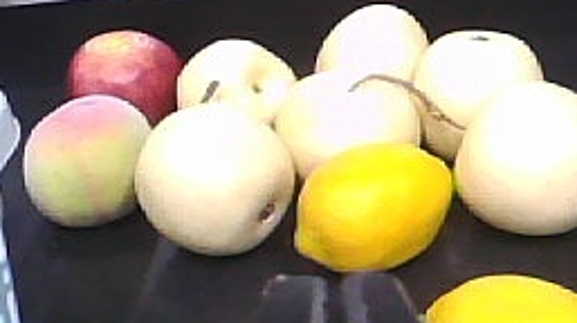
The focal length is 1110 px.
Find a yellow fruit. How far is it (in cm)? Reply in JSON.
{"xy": [371, 207], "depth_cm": 55.8}
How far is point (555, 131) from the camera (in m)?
0.57
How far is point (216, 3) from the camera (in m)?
0.81
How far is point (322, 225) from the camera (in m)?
0.56
